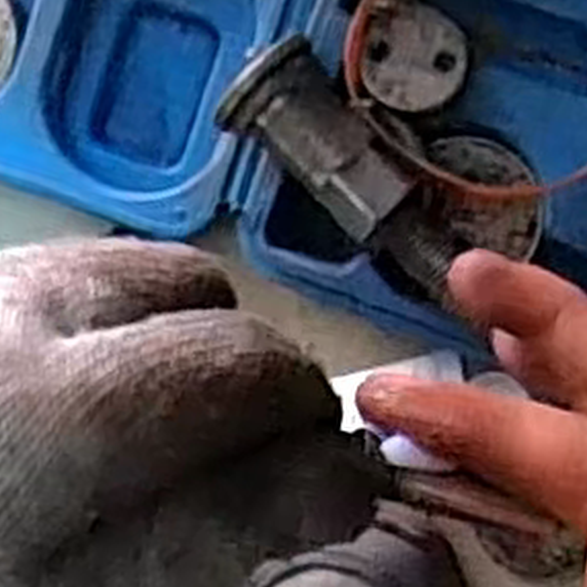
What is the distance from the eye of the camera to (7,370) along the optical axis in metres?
0.207

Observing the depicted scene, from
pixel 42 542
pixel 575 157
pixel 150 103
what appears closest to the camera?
pixel 42 542

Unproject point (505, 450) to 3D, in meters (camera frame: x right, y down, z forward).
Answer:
(0.038, 0.028, 0.233)

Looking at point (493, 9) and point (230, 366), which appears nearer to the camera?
point (230, 366)

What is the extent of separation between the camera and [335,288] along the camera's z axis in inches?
15.42

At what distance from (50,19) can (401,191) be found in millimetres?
124

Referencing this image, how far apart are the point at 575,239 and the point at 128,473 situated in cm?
19.4

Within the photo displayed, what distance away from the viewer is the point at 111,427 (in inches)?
8.21

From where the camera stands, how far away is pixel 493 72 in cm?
38.3

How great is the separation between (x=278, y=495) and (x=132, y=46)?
22.5cm

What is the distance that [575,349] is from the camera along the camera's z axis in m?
0.277

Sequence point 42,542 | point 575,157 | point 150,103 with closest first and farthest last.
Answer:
point 42,542 → point 575,157 → point 150,103

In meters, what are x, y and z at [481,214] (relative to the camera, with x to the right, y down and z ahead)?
(0.056, -0.024, 0.394)

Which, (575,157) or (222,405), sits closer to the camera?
(222,405)

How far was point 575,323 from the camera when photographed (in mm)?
277

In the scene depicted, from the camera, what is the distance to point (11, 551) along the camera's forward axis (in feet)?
0.683

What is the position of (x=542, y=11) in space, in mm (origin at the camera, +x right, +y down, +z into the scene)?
(72, -82, 382)

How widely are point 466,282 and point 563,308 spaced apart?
2.1 cm

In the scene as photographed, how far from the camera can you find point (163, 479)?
0.218 m

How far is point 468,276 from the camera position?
0.918 feet

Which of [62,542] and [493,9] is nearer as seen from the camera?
[62,542]

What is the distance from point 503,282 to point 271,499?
0.260 feet
